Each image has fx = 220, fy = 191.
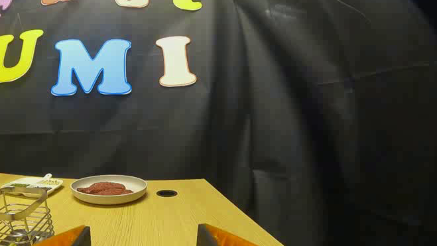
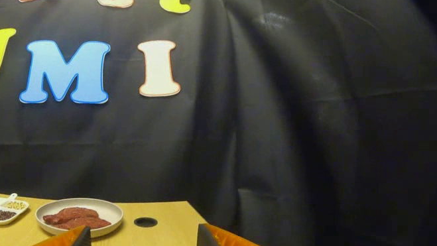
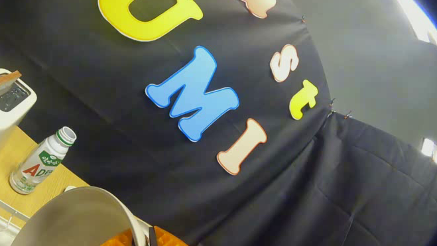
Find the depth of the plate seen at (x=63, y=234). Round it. Approximately 15 centimeters
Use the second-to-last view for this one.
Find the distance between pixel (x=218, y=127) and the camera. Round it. Approximately 85 centimeters
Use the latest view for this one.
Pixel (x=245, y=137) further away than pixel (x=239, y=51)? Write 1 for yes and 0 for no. 1
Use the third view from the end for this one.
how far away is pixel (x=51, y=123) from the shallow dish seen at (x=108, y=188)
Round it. Approximately 50 centimeters
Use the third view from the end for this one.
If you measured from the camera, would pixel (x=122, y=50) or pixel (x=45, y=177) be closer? Pixel (x=45, y=177)
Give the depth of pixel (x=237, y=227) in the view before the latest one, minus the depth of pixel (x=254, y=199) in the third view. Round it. -37 centimeters
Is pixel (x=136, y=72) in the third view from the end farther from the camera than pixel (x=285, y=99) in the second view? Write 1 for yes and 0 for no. 1
